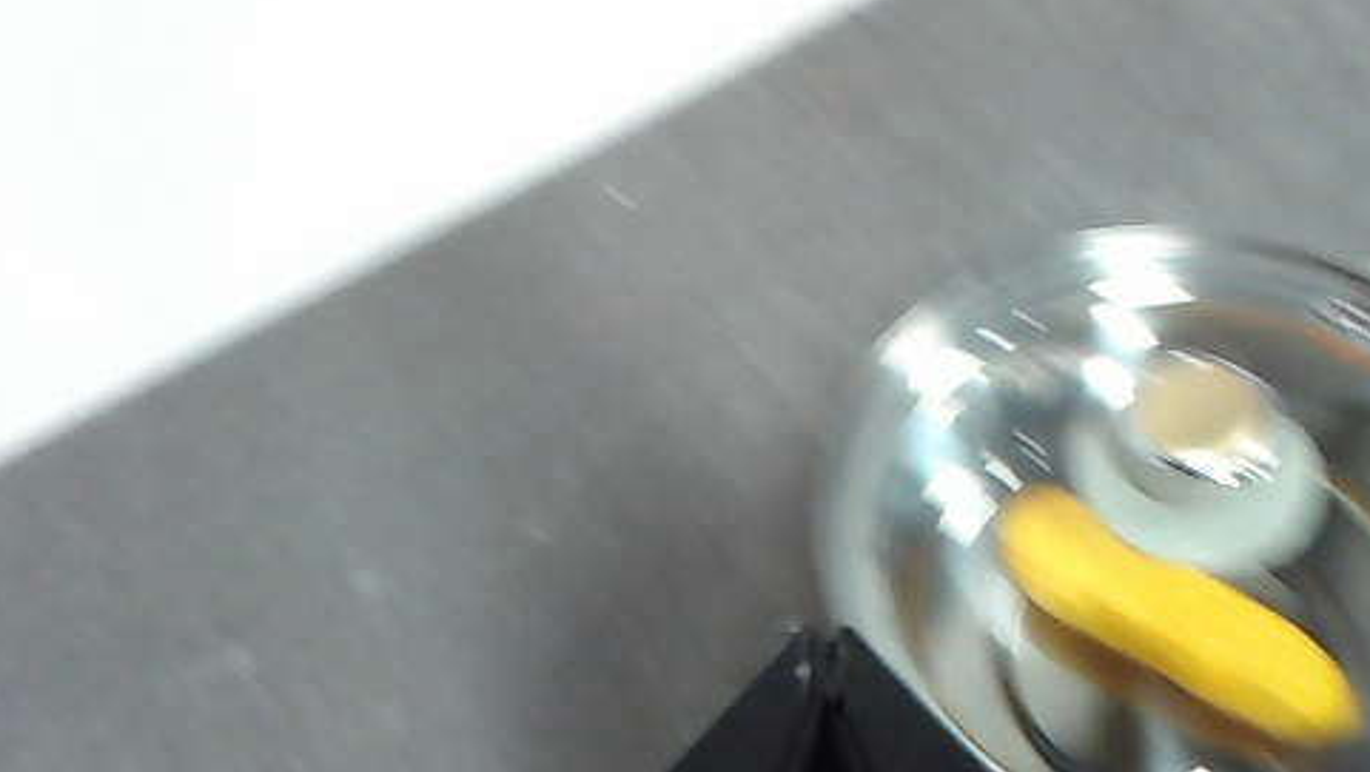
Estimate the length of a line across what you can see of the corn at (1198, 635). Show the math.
True size ≈ 14.5 cm
Endpoints: (1002, 522), (1360, 728)
Size in the image = sqrt((1360 - 1002)^2 + (728 - 522)^2) = 413 px
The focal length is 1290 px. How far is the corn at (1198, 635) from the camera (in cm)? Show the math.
Distance = focal length * true size / size in the image = 1290 * 14.5 / 413 = 45.3 cm
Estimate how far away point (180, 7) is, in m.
0.602
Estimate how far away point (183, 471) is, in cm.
67.3
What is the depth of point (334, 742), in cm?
56.8
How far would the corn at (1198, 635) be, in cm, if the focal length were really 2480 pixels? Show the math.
Distance = focal length * true size / size in the image = 2480 * 14.5 / 413 = 87.1 cm
